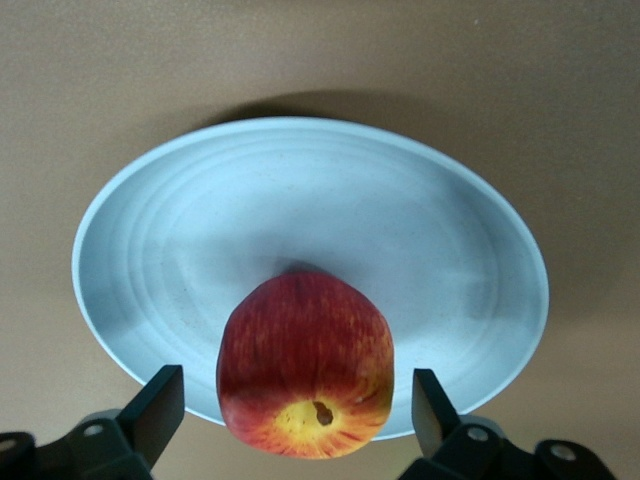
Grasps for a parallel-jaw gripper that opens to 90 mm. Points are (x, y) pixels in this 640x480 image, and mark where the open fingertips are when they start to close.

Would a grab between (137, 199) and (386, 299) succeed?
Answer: No

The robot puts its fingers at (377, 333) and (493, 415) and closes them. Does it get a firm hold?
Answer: No

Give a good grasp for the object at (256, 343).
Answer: [[197, 337], [416, 363]]

